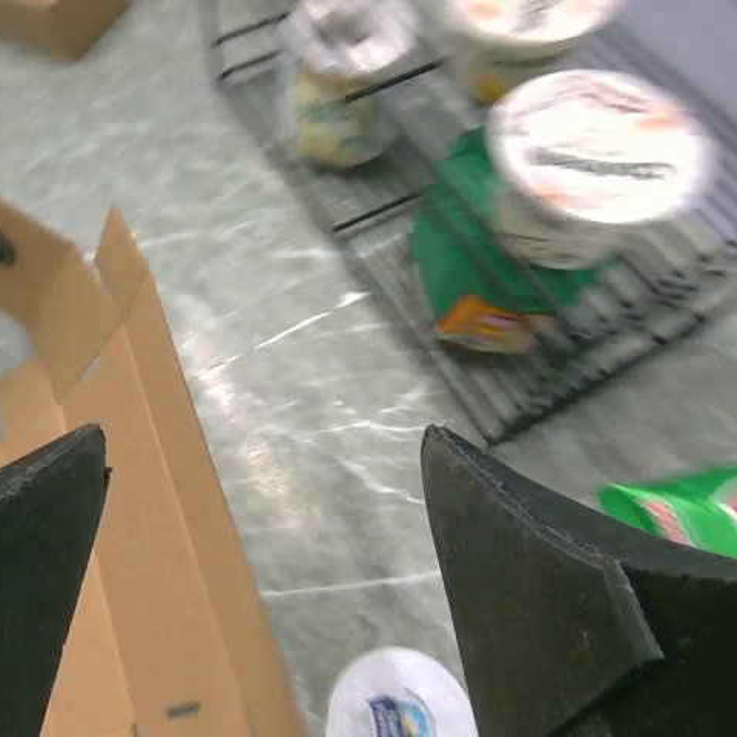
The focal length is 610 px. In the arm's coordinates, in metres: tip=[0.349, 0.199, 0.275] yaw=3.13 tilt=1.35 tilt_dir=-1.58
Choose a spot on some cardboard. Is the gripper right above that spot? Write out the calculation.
Cardboard: pixel (171, 651)
Where the gripper would land: (287, 586)
Offset right in the image: about -0.049 m
Offset up in the image: about -0.042 m
Image right, in the arm's axes = (cos(yaw), sin(yaw)) = (cos(3.13), sin(3.13)) = (-1.000, 0.012)
Image up, in the arm's axes = (-sin(yaw), cos(yaw)) = (-0.012, -1.000)
Move = offset right * image right + offset up * image up = -0.049 * (-1.000, 0.012) + (-0.042) * (-0.012, -1.000) = (0.050, 0.041) m
New position = tip + move = (0.349, 0.199) + (0.050, 0.041) = (0.399, 0.240) m
Length of the move = sqrt(0.050^2 + 0.041^2) = 0.065 m
Lined up (within 0.02 m)? 0.065 >= 0.02, so no
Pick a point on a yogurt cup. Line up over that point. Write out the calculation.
Yogurt cup: pixel (601, 157)
Where the gripper would land: (287, 586)
Offset right in the image: about 0.152 m
Offset up in the image: about 0.164 m
Image right, in the arm's axes = (cos(yaw), sin(yaw)) = (cos(3.13), sin(3.13)) = (-1.000, 0.012)
Image up, in the arm's axes = (-sin(yaw), cos(yaw)) = (-0.012, -1.000)
Move = offset right * image right + offset up * image up = 0.152 * (-1.000, 0.012) + 0.164 * (-0.012, -1.000) = (-0.154, -0.162) m
New position = tip + move = (0.349, 0.199) + (-0.154, -0.162) = (0.195, 0.037) m
Length of the move = sqrt((-0.154)^2 + (-0.162)^2) = 0.224 m
Already lined up (within 0.02 m)? 0.224 >= 0.02, so no
